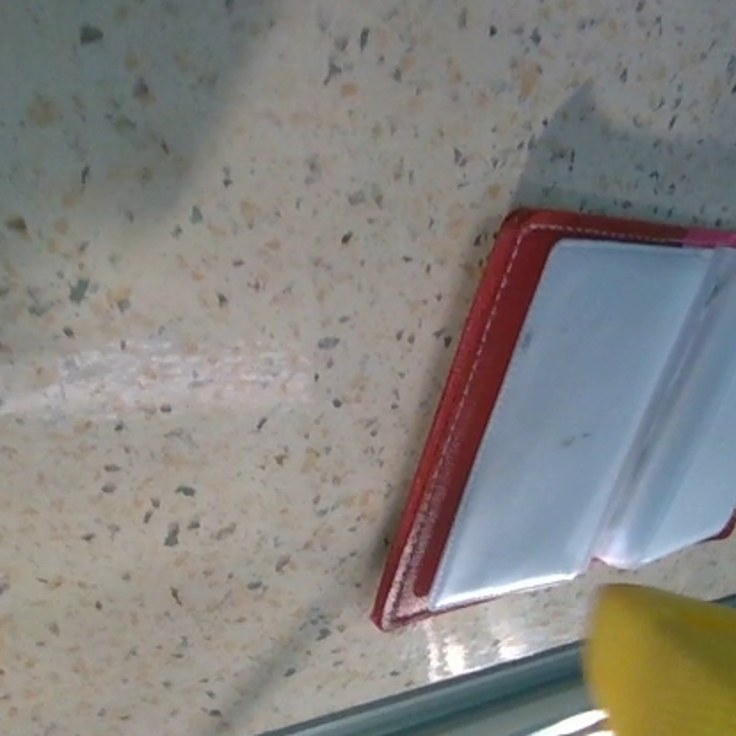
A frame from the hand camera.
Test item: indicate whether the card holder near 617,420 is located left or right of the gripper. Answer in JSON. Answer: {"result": "right"}
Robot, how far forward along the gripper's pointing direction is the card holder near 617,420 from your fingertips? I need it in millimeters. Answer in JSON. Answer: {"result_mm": 78}
